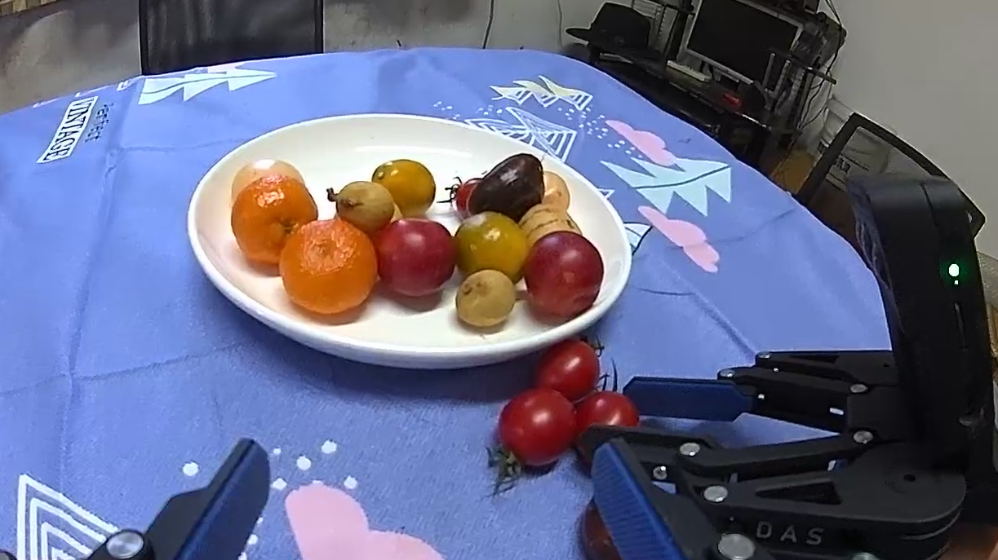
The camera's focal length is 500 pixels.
Does the red apple at (418,250) fit in 0.9 inches of space side to side?

no

